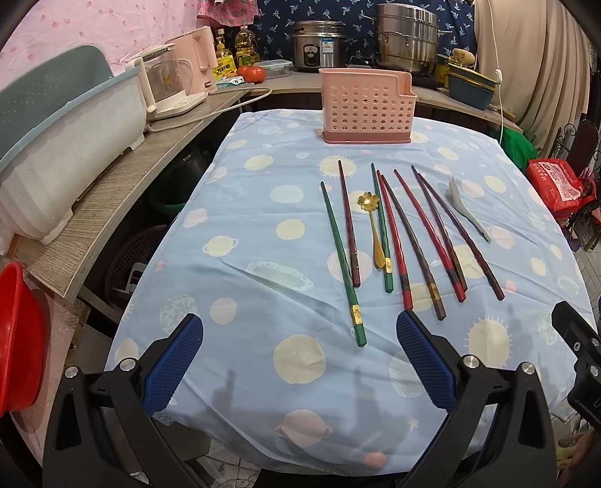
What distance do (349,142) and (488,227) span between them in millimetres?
300

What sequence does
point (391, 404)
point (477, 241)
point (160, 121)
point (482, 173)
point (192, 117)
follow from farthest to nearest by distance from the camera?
point (160, 121) → point (192, 117) → point (482, 173) → point (477, 241) → point (391, 404)

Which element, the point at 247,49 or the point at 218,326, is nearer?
the point at 218,326

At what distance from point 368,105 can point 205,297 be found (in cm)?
40.8

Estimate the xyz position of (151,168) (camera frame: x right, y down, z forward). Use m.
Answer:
(-0.246, -0.124, 0.322)

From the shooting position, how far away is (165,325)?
0.218 meters

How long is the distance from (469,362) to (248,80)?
0.984 m

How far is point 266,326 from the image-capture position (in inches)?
8.42

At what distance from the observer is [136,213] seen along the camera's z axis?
0.618 m

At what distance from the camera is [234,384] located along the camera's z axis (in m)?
0.178

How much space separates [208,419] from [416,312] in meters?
0.219

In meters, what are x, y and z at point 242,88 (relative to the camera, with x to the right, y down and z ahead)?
(-0.177, -0.485, 0.608)

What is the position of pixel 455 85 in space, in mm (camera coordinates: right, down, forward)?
(598, -605, 611)

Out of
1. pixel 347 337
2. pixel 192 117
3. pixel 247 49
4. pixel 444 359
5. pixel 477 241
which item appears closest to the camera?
pixel 444 359

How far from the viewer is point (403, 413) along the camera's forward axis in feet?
0.484

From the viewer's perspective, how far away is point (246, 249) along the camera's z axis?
27.6 cm

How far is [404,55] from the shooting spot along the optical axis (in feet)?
2.113

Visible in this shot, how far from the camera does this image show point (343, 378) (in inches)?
6.95

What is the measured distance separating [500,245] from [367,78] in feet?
1.123

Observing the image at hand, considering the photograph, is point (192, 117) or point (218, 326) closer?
point (218, 326)

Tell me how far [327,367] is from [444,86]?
118.7cm

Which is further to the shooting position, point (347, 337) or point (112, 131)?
point (112, 131)

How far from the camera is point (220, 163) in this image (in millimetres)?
421
